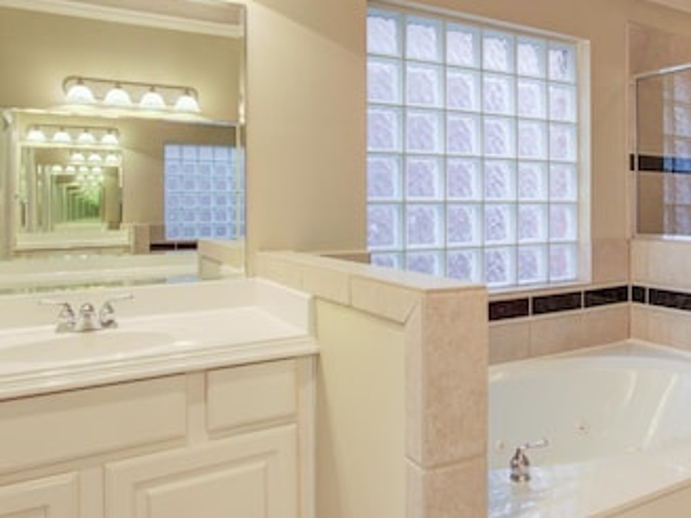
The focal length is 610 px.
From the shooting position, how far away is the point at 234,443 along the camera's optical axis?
1595 mm

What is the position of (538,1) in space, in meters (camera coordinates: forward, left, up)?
(2.47, -0.84, 1.13)

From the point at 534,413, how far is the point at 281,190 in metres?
1.32

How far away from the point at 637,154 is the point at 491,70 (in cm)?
89

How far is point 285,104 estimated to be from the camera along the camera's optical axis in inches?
81.1

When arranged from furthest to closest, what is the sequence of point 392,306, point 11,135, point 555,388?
point 555,388, point 11,135, point 392,306

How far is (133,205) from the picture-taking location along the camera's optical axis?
6.62 ft

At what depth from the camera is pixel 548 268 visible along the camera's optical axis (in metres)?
2.72

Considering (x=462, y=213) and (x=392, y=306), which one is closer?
(x=392, y=306)

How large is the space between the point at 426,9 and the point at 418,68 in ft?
0.76

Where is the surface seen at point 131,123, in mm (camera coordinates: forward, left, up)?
(1991, 652, 433)

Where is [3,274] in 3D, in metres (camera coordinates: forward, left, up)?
(1.87, 0.93, -0.03)

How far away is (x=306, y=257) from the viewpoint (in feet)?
6.04

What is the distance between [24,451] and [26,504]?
11 cm

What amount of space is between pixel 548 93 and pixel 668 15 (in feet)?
2.91

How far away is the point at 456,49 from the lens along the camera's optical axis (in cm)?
246

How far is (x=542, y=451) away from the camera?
236 centimetres

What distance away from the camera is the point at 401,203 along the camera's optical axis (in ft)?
7.86

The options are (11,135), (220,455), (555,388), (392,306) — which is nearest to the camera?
(392,306)

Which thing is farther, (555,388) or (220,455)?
(555,388)

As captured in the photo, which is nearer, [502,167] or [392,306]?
[392,306]

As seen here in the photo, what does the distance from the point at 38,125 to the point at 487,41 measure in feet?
5.62

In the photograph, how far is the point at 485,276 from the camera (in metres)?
2.59
